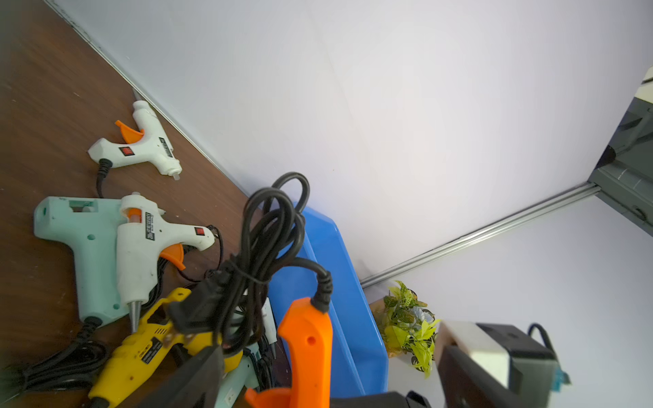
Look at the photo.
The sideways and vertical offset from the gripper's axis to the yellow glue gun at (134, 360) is 6.4 in to the left and 3.8 in down.
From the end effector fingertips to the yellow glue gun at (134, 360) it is 7.8 in.
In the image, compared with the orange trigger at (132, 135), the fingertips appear lower.
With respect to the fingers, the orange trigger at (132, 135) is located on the left.
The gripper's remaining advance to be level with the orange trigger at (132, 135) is 10.3 in.
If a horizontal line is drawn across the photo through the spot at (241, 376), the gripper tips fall above it.
